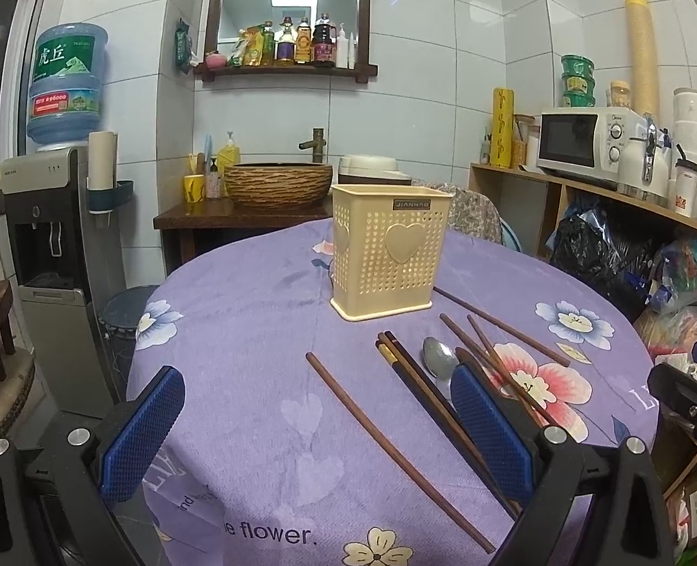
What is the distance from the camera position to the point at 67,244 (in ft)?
2.243

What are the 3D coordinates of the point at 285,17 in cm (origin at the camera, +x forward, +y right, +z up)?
(108.1, -24.1, 115.5)

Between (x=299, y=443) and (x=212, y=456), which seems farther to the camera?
(x=299, y=443)

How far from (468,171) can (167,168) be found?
1.321m

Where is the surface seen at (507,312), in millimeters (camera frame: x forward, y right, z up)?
(444, 232, -44)

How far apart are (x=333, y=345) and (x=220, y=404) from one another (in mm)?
140

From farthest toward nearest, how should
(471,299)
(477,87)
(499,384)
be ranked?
(477,87)
(471,299)
(499,384)

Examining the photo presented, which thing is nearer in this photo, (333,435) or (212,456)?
(212,456)

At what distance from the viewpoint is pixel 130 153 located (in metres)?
0.853

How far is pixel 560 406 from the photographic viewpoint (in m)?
0.261

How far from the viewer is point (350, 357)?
1.086 ft

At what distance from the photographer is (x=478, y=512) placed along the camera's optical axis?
168mm

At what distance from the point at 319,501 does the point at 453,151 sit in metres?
1.550

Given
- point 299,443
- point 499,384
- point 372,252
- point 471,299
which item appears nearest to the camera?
point 299,443

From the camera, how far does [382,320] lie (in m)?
0.409

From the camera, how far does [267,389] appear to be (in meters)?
0.275

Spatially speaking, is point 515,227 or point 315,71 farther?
point 515,227

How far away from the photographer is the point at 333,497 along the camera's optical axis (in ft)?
0.596

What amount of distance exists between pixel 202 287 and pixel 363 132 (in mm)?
1147

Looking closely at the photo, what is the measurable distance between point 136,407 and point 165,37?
119.6 cm

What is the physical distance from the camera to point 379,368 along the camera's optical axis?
0.317 metres

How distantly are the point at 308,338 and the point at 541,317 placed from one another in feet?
1.117

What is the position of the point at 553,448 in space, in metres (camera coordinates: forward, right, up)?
(0.062, 0.050, -0.040)
